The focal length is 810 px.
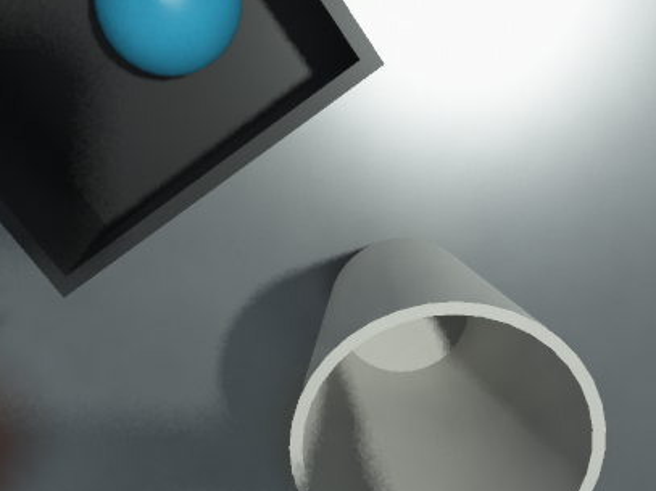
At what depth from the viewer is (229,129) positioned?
0.272m

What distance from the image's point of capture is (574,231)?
0.937 feet

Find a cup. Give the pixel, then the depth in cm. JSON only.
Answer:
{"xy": [440, 419], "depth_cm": 26.1}

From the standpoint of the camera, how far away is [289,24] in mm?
264

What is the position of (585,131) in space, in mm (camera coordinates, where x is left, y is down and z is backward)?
(-85, -37, -277)

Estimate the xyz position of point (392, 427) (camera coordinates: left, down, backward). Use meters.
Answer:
(-0.021, 0.059, -0.258)

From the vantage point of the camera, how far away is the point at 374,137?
10.88 inches

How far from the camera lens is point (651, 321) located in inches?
11.59

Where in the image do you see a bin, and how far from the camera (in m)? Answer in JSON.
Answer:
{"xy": [49, 74], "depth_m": 0.266}

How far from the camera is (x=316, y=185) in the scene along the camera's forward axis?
0.280 metres

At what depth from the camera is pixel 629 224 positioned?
285 millimetres

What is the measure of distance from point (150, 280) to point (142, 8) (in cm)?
10.2

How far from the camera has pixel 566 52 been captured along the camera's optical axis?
0.271 metres
